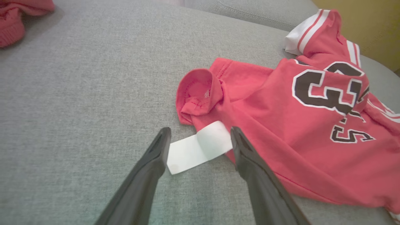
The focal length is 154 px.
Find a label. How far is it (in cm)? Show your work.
Pixel: (196, 147)
Endpoints: (191, 135), (204, 162)
Size in pixels = √((204 - 191)² + (162 - 135)²) = 30 px
Physical size ≈ 2.6 cm
Distance = focal length · physical size / size in pixels = 154 · 2.6 / 30 = 13.3 cm
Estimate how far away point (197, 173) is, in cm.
12.7
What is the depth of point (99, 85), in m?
0.143
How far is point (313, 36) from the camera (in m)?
0.209
